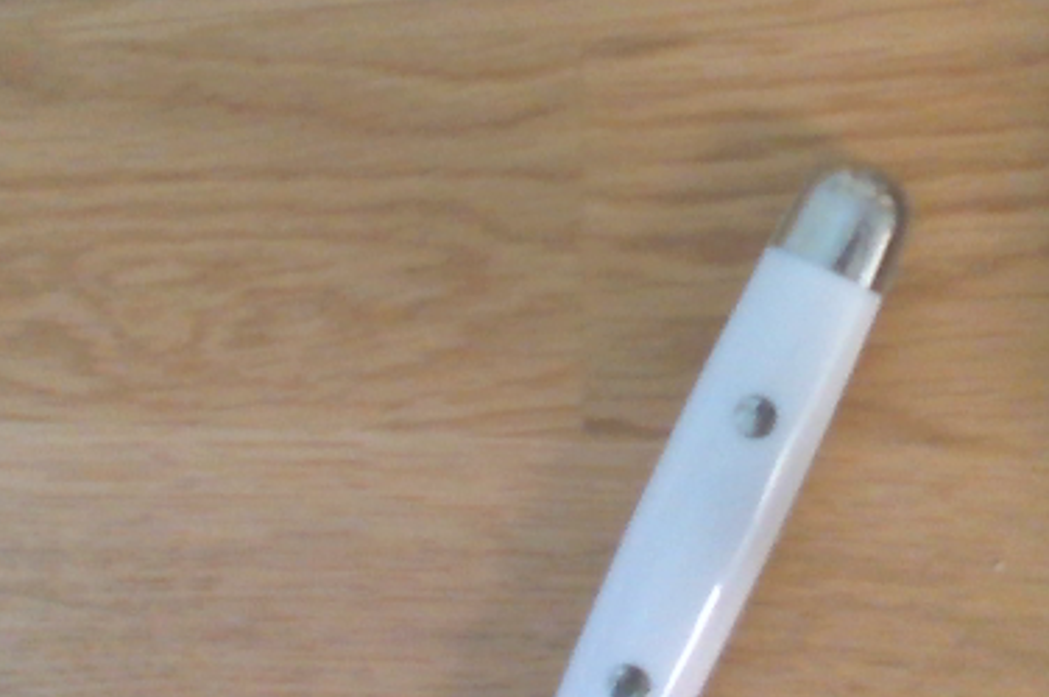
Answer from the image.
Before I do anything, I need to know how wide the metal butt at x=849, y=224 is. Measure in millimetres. Probably around 12 millimetres.
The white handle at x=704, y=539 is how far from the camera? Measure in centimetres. 19.1 centimetres from the camera.
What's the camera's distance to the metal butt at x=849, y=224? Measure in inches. The depth is 7.6 inches.
